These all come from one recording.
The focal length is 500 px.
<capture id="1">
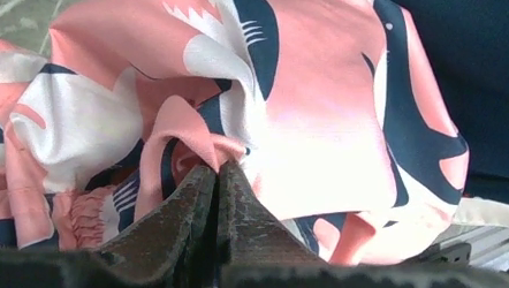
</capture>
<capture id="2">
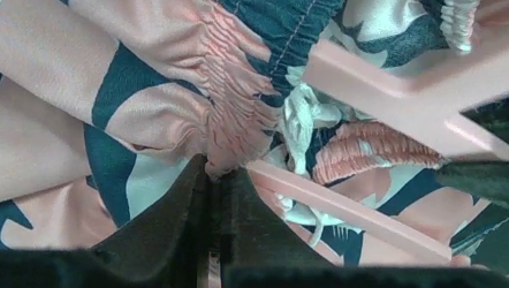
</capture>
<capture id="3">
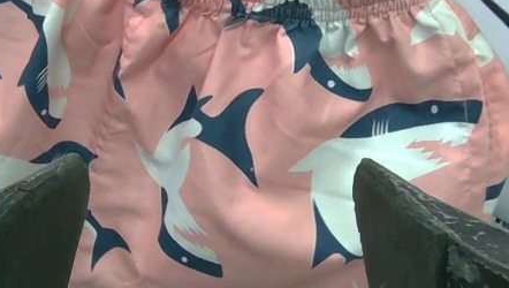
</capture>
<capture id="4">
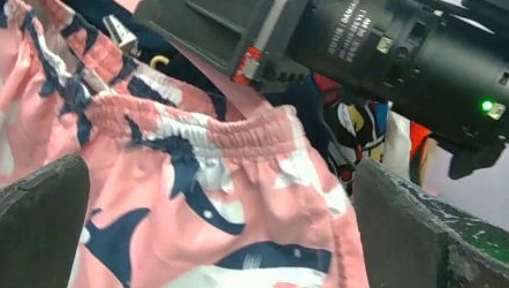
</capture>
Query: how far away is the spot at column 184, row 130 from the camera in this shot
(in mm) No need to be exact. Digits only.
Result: 283
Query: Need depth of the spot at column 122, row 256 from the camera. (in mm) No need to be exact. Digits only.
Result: 294
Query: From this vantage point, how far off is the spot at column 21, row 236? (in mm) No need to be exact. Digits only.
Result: 104
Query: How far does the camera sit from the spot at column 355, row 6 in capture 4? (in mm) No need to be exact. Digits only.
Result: 241
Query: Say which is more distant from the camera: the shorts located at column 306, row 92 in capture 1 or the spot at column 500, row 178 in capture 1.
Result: spot at column 500, row 178 in capture 1
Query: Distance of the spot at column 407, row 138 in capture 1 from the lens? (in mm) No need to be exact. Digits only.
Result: 235
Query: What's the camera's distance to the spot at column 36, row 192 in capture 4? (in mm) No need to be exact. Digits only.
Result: 110
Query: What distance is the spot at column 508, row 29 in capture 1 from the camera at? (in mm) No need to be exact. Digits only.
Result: 211
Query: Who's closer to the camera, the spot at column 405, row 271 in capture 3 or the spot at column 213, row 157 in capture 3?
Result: spot at column 405, row 271 in capture 3
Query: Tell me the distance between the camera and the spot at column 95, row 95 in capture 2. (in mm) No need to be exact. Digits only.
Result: 139
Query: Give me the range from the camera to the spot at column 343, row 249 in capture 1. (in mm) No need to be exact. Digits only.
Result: 196
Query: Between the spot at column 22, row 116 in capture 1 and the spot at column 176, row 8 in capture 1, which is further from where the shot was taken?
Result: spot at column 22, row 116 in capture 1
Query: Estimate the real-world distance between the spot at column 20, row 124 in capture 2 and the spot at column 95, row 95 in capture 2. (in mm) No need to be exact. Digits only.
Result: 46
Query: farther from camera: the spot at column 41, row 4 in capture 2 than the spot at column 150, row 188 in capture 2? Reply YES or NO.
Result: NO
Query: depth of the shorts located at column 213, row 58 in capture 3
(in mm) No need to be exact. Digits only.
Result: 272
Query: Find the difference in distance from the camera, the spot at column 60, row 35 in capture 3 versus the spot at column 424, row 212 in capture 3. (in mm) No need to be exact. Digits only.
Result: 180
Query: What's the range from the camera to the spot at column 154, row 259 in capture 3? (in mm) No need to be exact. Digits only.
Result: 306
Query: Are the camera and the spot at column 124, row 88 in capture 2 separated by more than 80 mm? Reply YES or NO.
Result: YES
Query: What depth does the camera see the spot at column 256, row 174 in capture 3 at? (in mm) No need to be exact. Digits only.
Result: 279
